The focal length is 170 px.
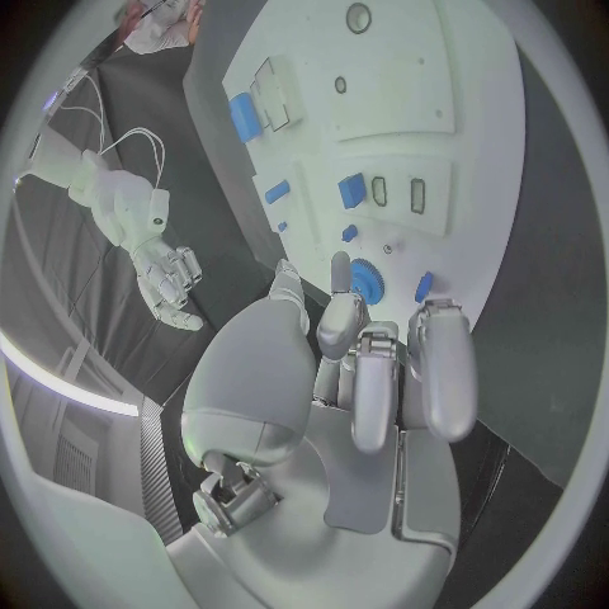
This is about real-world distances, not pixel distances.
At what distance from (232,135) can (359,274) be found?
365 mm

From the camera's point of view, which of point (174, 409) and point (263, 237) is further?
point (174, 409)

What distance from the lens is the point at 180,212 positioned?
2.506 ft

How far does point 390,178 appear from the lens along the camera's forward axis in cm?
12.2

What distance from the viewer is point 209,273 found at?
3.563 ft

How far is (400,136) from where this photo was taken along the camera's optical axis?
0.097 metres

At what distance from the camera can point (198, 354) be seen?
1137 mm

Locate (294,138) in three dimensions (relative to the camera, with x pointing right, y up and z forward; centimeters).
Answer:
(-1.6, 17.4, 18.1)

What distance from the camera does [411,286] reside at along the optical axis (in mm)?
178

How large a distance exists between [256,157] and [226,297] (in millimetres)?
1143

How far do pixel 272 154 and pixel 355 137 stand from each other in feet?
0.553

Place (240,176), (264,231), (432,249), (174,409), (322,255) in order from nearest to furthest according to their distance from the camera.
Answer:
(432,249) < (322,255) < (240,176) < (264,231) < (174,409)

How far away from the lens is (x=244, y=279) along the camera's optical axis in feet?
4.303

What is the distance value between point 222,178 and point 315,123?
0.482 m

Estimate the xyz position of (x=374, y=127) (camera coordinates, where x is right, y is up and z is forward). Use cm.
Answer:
(5.4, 11.6, 10.3)

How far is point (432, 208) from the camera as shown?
107 millimetres

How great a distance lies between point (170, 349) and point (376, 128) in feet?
4.751

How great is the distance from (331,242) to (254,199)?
0.265 metres

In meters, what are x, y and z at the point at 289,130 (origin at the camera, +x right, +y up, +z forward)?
(-0.023, 0.184, 0.176)

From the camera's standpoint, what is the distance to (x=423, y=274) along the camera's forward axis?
156 mm

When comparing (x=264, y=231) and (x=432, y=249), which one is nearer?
(x=432, y=249)

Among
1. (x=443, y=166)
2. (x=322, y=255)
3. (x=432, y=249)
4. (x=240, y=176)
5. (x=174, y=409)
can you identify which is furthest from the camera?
(x=174, y=409)

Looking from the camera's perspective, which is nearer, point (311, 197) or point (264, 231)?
point (311, 197)
